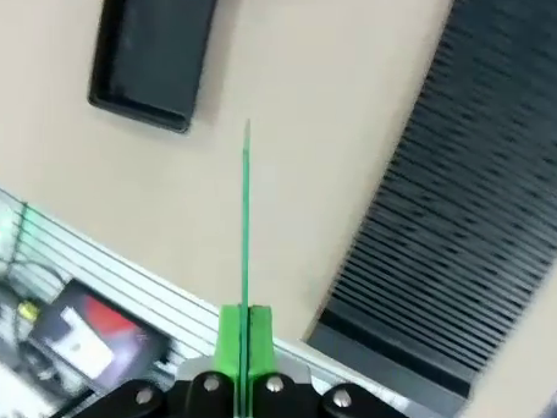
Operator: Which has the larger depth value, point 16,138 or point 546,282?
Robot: point 16,138
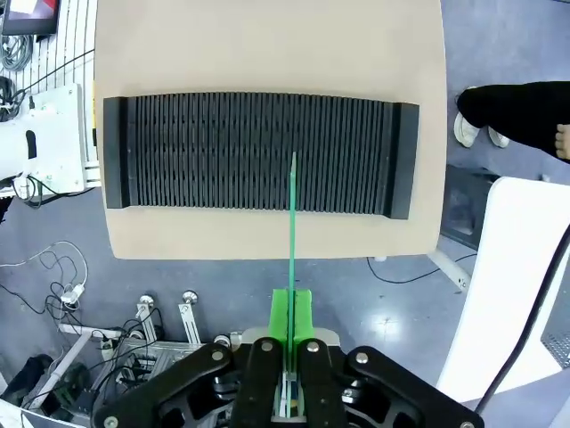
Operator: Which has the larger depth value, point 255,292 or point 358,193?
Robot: point 255,292
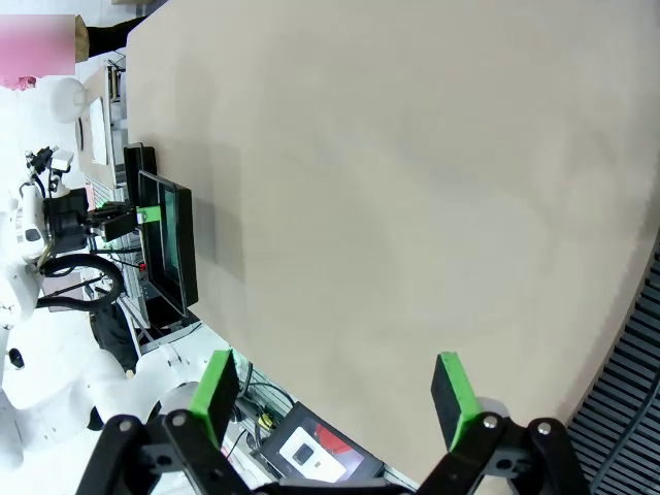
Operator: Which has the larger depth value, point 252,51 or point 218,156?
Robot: point 218,156
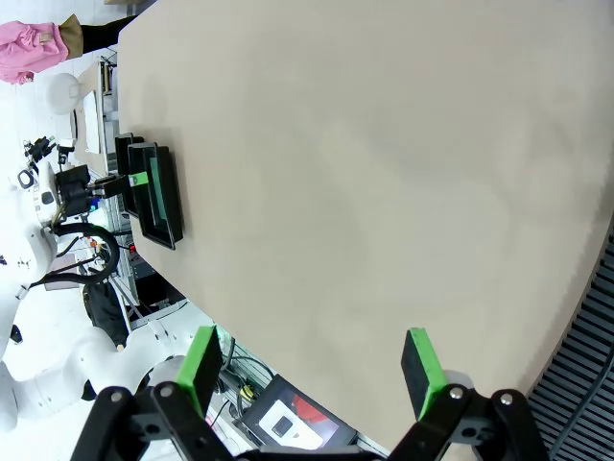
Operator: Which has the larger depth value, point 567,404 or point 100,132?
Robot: point 100,132
